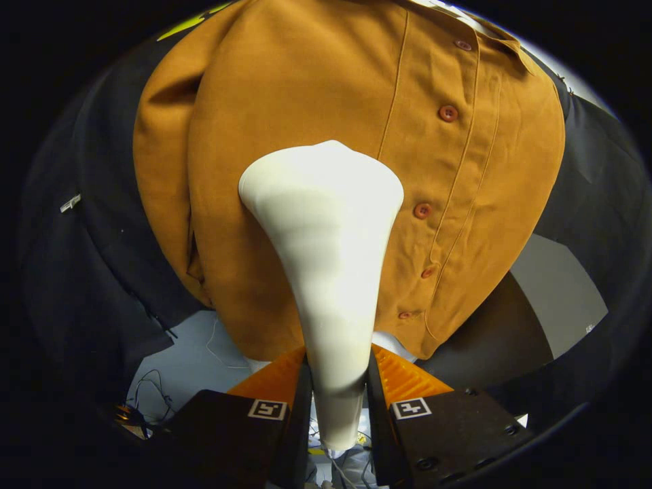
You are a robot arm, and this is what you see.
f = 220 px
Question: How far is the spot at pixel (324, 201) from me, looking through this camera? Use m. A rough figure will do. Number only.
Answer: 0.12

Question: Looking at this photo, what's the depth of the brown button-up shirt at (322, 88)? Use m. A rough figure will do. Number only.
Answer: 0.11

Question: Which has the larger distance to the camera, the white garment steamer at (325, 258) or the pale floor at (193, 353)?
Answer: pale floor

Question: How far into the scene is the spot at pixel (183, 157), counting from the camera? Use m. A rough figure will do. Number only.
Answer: 0.12

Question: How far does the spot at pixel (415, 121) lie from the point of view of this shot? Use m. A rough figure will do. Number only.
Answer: 0.13

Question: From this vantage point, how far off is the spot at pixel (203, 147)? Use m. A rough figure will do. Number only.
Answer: 0.12

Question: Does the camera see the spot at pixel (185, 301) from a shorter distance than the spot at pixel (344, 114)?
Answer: No.

